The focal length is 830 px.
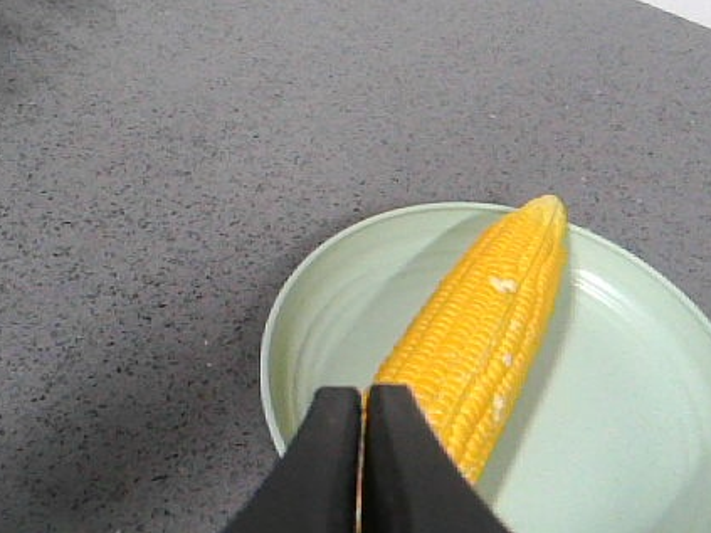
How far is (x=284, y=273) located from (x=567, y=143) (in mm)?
200

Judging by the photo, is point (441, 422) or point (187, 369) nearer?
point (441, 422)

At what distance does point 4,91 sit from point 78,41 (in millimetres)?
64

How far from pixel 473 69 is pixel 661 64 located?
0.447ft

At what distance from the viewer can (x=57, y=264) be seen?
378 mm

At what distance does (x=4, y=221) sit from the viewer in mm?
392

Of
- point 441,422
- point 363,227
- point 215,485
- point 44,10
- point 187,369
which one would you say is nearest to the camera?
point 441,422

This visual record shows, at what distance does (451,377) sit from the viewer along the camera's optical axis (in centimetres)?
29.6

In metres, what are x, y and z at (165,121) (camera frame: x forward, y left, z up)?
(0.458, 0.105, 0.080)

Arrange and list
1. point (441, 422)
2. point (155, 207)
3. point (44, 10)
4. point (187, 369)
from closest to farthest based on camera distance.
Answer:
point (441, 422), point (187, 369), point (155, 207), point (44, 10)

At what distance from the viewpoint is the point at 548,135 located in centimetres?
49.1

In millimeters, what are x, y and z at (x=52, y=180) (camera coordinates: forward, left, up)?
(415, 151, 43)

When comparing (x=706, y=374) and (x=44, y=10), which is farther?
(x=44, y=10)

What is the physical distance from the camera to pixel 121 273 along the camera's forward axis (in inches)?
14.88

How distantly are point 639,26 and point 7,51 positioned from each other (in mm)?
425

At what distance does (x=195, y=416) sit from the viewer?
331 millimetres

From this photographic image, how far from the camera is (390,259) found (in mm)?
383

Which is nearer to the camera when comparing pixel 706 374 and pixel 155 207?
pixel 706 374

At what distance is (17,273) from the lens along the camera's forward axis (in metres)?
0.371

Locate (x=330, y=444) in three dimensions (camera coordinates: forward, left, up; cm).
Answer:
(9.9, 0.3, -2.1)

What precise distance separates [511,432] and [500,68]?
0.282 meters

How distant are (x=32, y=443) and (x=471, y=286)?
176 millimetres

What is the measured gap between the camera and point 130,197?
0.413 meters
